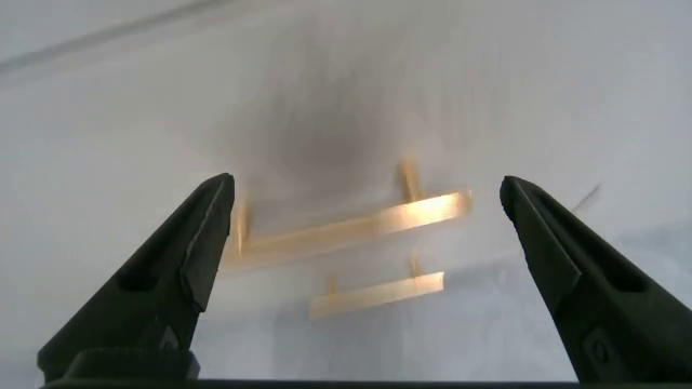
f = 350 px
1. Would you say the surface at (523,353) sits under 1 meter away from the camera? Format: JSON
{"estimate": true}
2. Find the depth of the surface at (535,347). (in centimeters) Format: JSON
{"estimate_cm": 52.2}
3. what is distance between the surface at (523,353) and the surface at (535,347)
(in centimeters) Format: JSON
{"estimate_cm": 2.0}
